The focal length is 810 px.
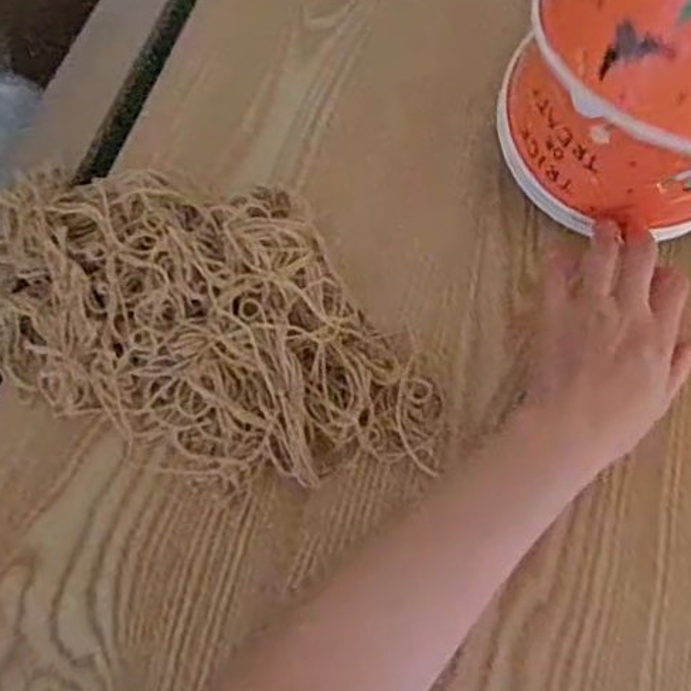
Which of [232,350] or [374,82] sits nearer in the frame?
[232,350]

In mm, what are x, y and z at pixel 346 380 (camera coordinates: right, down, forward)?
(1, 19, 453)

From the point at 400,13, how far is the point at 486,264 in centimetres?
21.8

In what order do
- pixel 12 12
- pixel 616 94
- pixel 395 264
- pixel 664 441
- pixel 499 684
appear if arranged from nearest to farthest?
pixel 616 94
pixel 499 684
pixel 664 441
pixel 395 264
pixel 12 12

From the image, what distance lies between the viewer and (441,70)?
1.881 ft

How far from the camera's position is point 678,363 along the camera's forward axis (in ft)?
1.497

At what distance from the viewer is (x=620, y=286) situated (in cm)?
43.0

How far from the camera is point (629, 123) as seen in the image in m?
0.382

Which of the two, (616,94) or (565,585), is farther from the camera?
(565,585)

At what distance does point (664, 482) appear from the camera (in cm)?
45.9

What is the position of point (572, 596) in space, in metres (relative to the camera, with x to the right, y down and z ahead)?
(0.122, 0.134, 0.437)

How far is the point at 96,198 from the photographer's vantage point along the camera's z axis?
48.5 centimetres

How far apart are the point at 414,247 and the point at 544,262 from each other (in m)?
0.085

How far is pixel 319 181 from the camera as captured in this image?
0.545m

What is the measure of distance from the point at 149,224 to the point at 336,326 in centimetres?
12.5

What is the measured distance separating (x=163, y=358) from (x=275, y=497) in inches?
3.88

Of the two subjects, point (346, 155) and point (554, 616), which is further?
point (346, 155)

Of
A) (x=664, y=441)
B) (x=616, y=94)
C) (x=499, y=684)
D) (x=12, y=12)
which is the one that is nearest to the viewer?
(x=616, y=94)

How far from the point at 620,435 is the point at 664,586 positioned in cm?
9.1

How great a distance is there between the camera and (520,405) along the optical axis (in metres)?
0.448

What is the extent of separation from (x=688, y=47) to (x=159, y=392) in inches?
12.72

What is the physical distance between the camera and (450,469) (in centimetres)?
44.9

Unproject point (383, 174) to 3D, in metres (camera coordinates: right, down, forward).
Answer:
(0.026, -0.117, 0.550)
